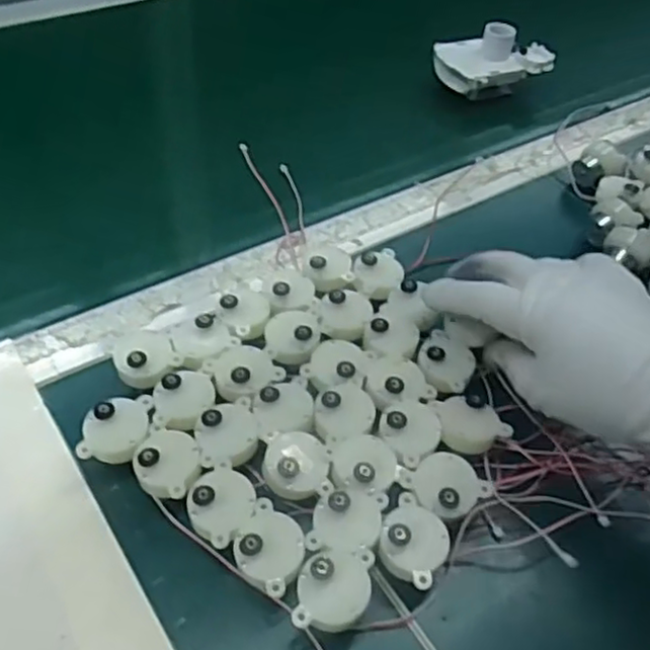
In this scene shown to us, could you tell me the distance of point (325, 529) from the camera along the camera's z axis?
32.4 cm

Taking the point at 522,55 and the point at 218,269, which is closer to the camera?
the point at 218,269

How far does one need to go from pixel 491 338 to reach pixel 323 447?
0.384ft

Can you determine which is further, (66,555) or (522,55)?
(522,55)

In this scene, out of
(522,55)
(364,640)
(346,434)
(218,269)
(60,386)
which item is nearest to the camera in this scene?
(364,640)

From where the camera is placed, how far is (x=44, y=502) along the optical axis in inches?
13.70

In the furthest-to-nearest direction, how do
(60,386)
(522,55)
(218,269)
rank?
(522,55)
(218,269)
(60,386)

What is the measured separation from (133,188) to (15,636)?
0.776 meters

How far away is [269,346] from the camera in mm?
396

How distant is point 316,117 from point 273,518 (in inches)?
31.87

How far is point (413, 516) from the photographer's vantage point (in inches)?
12.92

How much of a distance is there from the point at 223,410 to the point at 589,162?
0.364m

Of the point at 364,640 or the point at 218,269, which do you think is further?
the point at 218,269

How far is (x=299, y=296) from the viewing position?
1.381ft

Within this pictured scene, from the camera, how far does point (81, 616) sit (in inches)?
12.30

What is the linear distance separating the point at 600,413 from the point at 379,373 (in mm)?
118

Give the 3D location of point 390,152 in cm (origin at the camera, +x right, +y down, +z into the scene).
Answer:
(9.9, -26.0, 103.8)

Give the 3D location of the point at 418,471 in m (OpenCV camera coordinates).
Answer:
(0.047, 0.073, 0.345)

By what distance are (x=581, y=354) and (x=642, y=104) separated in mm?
425

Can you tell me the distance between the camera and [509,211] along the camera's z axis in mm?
561

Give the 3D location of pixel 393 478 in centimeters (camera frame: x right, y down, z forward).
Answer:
(3.4, 7.6, 34.3)

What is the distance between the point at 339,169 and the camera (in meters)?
1.056

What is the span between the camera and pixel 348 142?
1044 mm
